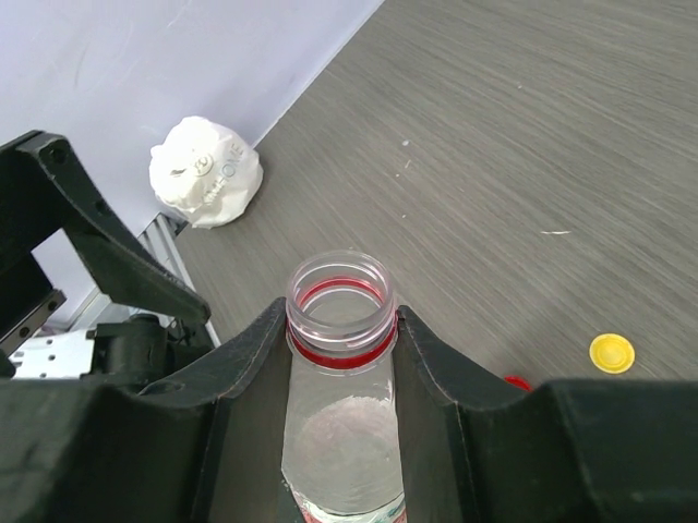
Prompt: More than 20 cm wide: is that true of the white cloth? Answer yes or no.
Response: No.

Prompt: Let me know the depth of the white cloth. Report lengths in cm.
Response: About 55.3 cm.

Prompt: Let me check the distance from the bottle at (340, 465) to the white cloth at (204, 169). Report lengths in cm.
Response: About 48.8 cm.

